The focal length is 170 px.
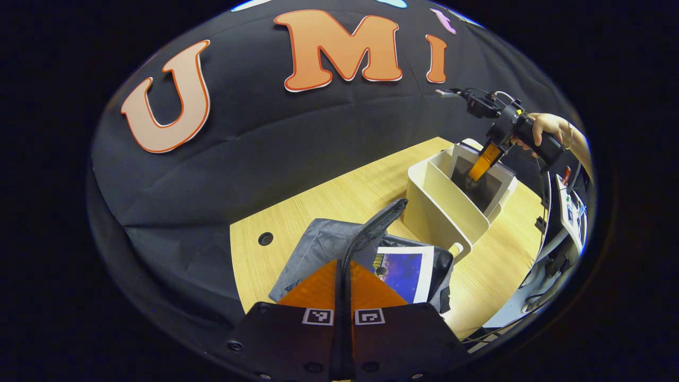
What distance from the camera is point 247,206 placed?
1.835ft

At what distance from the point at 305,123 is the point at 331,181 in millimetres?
302

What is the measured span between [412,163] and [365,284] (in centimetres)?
68.3

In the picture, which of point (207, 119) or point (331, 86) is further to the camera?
point (331, 86)

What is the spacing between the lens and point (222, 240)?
58.8 centimetres

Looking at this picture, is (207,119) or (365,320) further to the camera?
(207,119)

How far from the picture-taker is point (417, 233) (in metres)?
0.425

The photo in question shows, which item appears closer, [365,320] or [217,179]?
[365,320]

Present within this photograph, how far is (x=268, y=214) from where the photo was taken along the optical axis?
59.9cm

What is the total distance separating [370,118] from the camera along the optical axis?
512mm

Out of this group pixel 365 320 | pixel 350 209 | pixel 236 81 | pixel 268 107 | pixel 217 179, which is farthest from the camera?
pixel 350 209

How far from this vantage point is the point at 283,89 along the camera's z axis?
0.319 meters

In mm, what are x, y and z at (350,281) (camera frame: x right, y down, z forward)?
(8, 68, 102)

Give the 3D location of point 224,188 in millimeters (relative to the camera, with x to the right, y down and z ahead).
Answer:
(-357, -23, 449)

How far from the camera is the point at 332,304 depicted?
0.076 meters

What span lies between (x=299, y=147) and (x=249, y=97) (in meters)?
0.234

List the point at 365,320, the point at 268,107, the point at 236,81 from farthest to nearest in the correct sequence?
the point at 268,107, the point at 236,81, the point at 365,320

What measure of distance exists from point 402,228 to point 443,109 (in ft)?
2.272

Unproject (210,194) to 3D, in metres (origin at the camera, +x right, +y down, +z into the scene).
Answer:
(-0.410, 0.000, 0.432)

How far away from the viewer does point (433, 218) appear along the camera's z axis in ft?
1.067

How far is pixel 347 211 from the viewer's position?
21.64 inches

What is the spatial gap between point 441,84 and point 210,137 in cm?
88.0

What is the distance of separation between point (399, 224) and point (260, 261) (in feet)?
1.481
